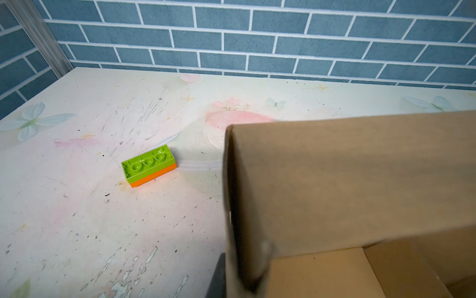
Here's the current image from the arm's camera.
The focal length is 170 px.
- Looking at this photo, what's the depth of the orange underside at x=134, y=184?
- 23.0 cm
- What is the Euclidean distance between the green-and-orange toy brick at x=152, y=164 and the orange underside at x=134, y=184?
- 3.4 cm
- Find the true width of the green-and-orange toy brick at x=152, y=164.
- 3.9 cm
